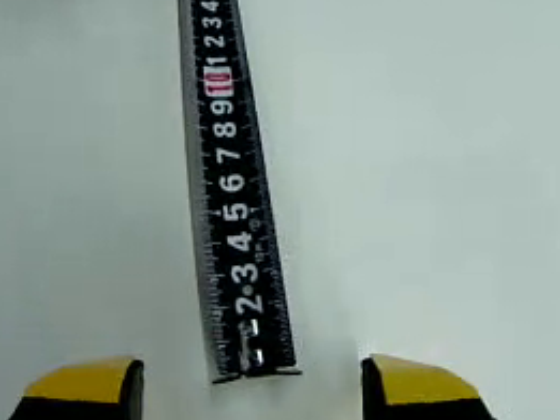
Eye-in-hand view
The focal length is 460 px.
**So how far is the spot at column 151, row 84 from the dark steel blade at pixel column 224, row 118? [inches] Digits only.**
1.6

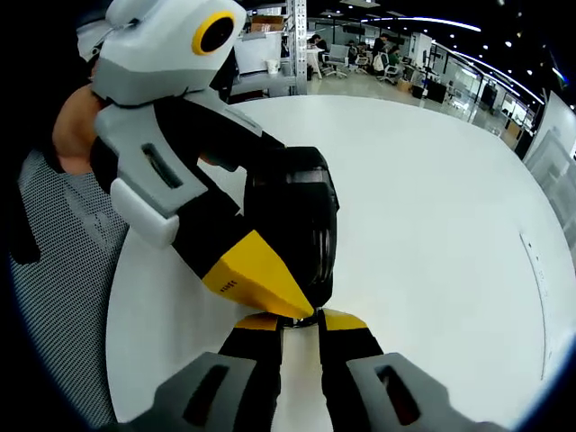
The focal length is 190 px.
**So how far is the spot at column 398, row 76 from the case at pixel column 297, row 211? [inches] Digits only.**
202.1

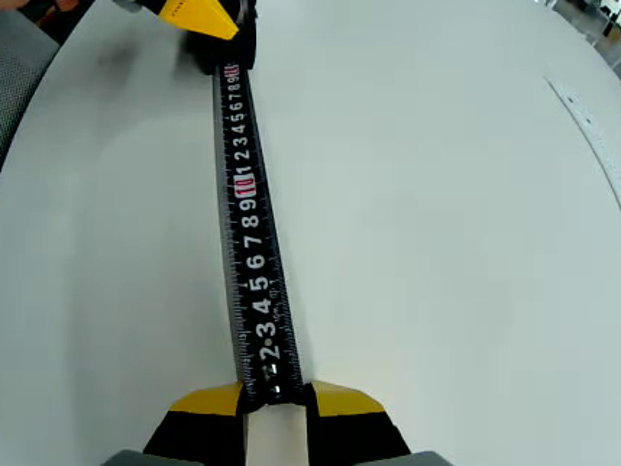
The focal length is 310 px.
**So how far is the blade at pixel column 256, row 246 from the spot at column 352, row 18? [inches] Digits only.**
10.1

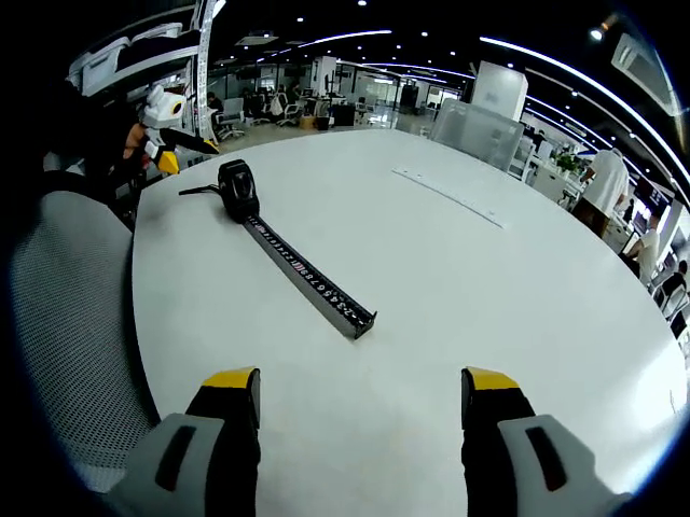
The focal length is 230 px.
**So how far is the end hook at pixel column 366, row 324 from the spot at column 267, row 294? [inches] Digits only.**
4.3

